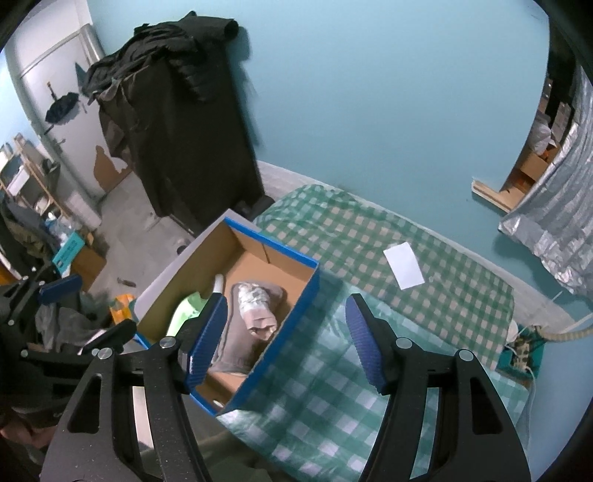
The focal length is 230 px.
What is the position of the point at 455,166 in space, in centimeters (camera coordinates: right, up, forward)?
(54.8, 24.1, 56.4)

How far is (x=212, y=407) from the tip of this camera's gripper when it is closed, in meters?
0.294

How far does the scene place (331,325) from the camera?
0.423m

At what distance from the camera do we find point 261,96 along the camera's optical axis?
2.763 feet

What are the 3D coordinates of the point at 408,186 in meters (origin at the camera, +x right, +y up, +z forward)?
(0.462, 0.203, 0.761)

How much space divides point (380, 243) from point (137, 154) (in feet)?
3.459

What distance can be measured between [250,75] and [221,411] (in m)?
1.073

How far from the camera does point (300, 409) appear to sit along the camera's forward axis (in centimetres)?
33.4

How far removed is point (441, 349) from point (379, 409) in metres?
0.177

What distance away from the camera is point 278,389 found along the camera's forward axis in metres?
0.361

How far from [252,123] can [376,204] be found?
2.294 feet

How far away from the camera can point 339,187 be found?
1.011 meters

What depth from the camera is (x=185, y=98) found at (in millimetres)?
689

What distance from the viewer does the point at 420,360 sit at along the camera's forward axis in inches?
2.61

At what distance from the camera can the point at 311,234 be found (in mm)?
964

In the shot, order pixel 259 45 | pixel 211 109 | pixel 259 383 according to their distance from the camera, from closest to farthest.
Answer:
pixel 259 383
pixel 259 45
pixel 211 109

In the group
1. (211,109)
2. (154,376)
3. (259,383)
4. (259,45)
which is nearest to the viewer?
(154,376)

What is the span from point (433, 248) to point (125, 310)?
1.526m

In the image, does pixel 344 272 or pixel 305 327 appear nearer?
pixel 305 327

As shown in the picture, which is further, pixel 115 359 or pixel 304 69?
pixel 304 69

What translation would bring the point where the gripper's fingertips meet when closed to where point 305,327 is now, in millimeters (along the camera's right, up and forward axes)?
(36, -135, 299)

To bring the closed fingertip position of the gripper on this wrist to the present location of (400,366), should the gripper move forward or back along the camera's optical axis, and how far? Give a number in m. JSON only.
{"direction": "back", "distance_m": 0.061}

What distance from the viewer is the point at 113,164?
2050 mm

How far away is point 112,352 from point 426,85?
0.765 meters

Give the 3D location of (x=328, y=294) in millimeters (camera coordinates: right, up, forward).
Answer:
(86, -112, 462)

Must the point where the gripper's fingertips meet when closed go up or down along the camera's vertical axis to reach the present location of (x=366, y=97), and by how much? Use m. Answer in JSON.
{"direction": "up", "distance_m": 0.495}

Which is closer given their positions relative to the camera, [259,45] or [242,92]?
[259,45]
